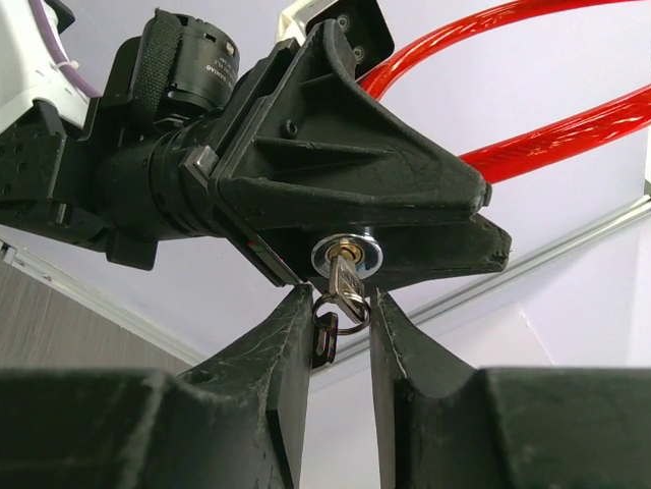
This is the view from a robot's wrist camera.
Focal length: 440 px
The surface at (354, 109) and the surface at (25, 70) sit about 10 in from each other.
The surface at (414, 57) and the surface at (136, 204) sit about 7 in from each other.
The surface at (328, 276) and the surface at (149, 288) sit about 28 in from each other.
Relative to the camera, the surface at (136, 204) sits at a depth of 9 in.
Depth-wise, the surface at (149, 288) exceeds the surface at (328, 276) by 25 in.
